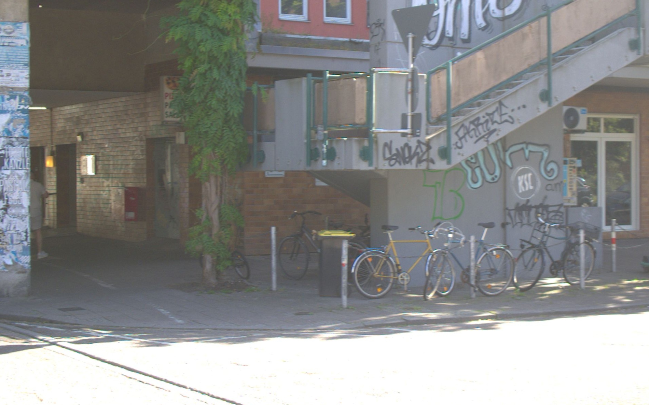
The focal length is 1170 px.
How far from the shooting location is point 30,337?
43.2 ft

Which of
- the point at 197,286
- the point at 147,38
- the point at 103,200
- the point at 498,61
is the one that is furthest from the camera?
the point at 103,200

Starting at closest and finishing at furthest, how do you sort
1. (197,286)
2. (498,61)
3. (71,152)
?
(498,61) < (197,286) < (71,152)

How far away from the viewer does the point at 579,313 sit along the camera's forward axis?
15.5 metres

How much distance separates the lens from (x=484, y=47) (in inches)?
721

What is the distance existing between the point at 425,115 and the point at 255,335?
405 cm

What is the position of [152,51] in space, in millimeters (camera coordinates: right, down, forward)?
(-3710, -3237, 25164)

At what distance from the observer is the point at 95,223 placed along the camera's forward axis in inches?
1131

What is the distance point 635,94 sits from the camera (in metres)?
26.2

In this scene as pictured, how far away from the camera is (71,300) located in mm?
16590

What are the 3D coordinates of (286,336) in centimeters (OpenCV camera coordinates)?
(-44, 153, 1342)

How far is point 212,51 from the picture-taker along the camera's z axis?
659 inches

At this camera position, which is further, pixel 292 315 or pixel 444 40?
pixel 444 40

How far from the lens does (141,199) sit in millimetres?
25633

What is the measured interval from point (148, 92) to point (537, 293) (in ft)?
36.5

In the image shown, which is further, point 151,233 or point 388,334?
point 151,233

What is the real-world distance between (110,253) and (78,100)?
504 centimetres

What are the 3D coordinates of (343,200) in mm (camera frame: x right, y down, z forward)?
(362, -48, 22344)

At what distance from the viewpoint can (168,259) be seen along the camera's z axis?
71.3ft

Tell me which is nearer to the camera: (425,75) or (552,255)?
(425,75)

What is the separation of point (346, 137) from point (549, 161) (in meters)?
3.31

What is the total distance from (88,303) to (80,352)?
15.0 feet

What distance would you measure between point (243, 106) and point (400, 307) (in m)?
3.86
